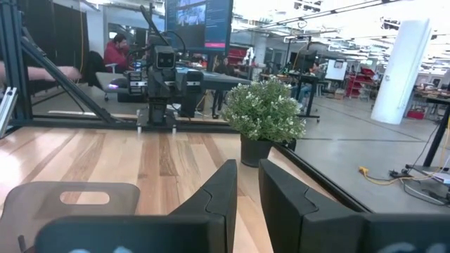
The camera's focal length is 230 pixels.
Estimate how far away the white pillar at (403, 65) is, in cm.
448.5
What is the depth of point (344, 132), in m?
4.351
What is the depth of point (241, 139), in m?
0.582
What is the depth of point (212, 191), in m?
0.072
